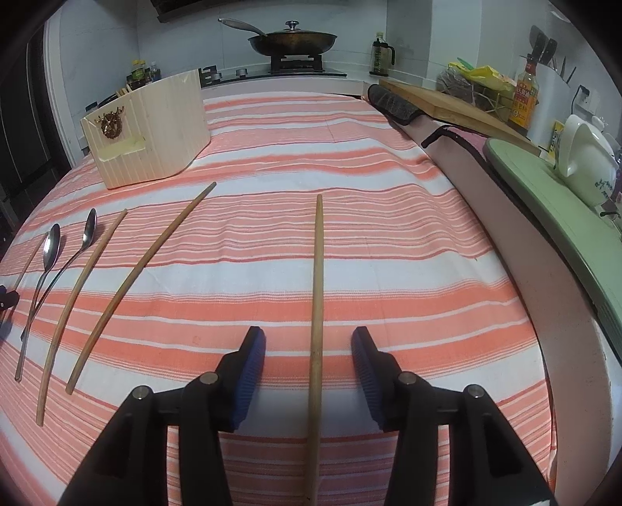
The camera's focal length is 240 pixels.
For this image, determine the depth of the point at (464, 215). about 17.9 centimeters
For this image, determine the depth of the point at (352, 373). about 11.1 centimeters
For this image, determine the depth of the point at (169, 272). about 15.4 centimeters
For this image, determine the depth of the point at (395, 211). about 18.7 centimeters
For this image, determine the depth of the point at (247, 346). about 9.9 centimeters
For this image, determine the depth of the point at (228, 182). about 22.5 centimeters
